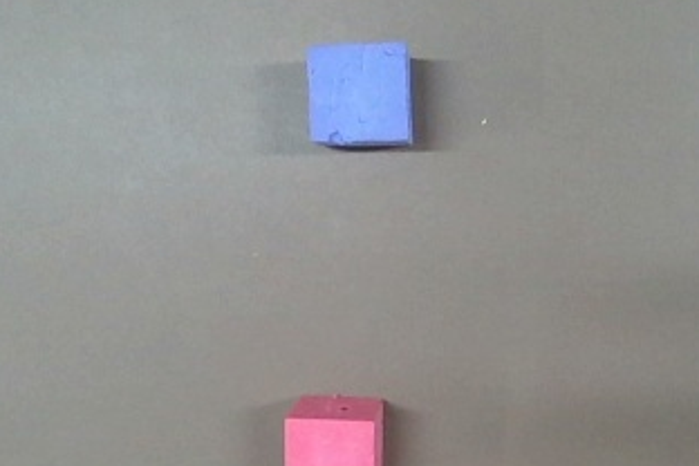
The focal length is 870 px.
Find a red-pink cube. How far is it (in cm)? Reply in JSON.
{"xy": [330, 431], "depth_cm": 57.3}
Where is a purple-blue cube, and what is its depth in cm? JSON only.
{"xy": [359, 81], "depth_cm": 53.0}
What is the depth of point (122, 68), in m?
0.594
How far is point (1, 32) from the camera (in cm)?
59.4
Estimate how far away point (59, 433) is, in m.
0.644
